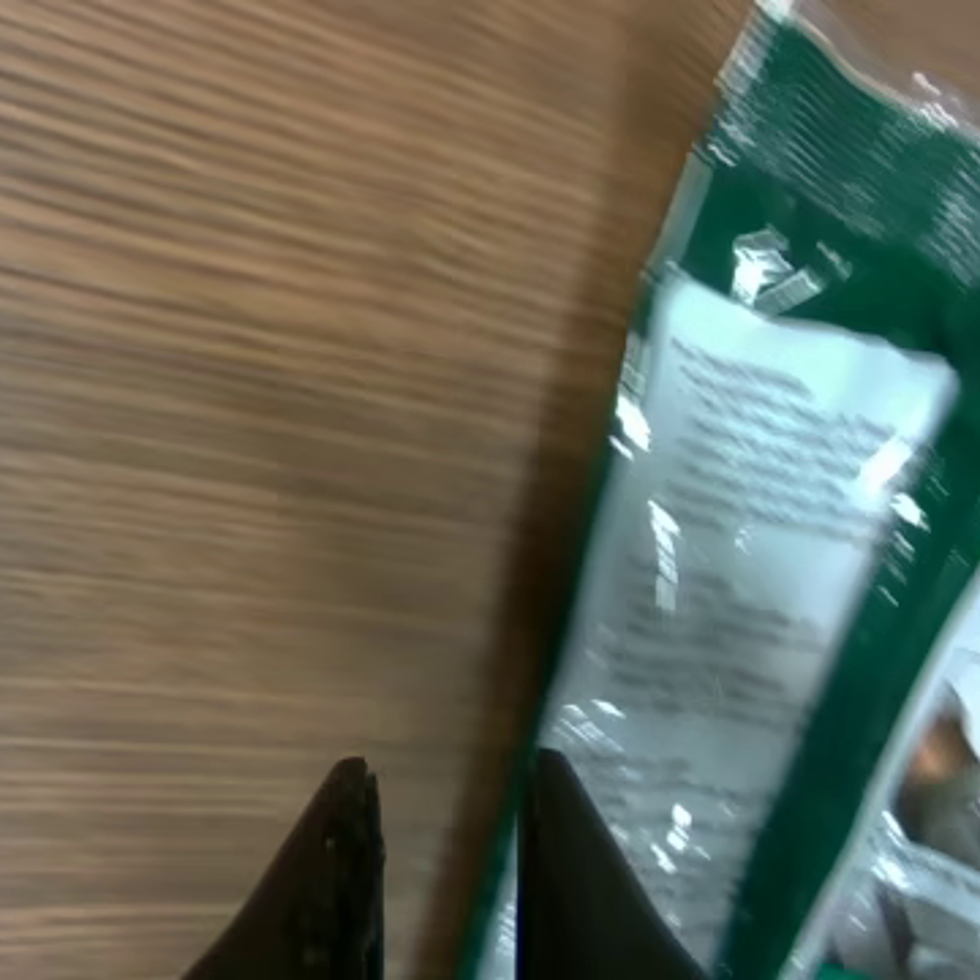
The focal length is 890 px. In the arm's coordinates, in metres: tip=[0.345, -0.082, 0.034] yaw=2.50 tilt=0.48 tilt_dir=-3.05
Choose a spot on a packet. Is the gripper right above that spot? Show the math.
Packet: pixel (932, 543)
Where the gripper would land: (337, 663)
Error right in the image ≈ 0.109 m
Error up in the image ≈ 0.015 m
Image right, in the arm's axes = (cos(yaw), sin(yaw)) = (cos(2.50), sin(2.50)) = (-0.801, 0.598)
Image up, in the arm's axes = (-sin(yaw), cos(yaw)) = (-0.598, -0.801)
Move = error right × image right + error up × image up = 0.109 × (-0.801, 0.598) + 0.015 × (-0.598, -0.801) = (-0.096, 0.053) m
New position = tip + move = (0.345, -0.082) + (-0.096, 0.053) = (0.249, -0.029) m
Length of the move = √((-0.096)² + 0.053²) = 0.110 m
Lined up (within 0.02 m)? 0.110 ≥ 0.02, so no
